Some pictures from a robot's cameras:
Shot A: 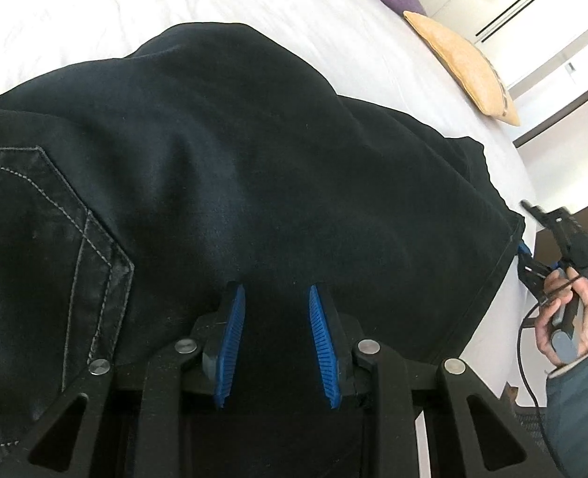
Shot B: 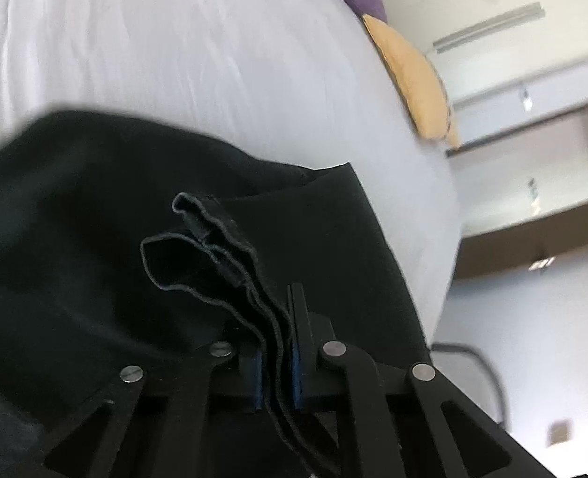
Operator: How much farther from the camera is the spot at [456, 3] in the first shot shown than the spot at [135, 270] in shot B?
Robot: 1.460m.
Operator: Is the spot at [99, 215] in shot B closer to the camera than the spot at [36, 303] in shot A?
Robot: No.
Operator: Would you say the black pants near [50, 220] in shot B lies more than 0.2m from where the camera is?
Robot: No.
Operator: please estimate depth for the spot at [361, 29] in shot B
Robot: 0.638m.
